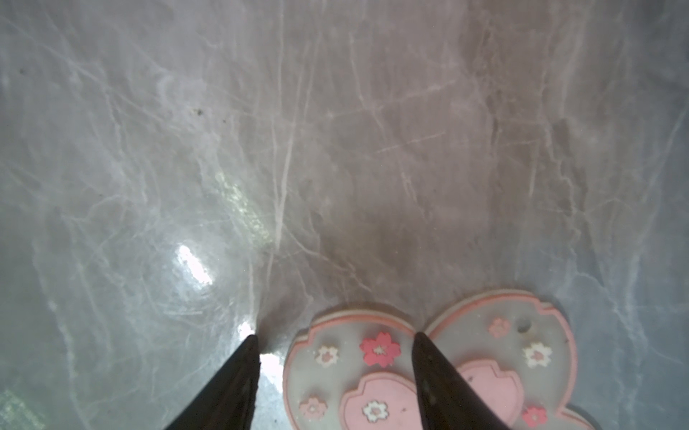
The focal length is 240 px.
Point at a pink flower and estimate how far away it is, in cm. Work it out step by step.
Pixel: (381, 350)
Edges: (363, 358), (397, 343)
Span in the image = √((397 − 363)² + (358 − 343)²) = 37 px
Real span ≈ 1.5 cm
Distance from the camera = focal length × real span / span in the image = 240 × 1.5 / 37 = 9.7 cm
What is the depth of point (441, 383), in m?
0.071
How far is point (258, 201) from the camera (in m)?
0.089
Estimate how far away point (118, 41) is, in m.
0.080
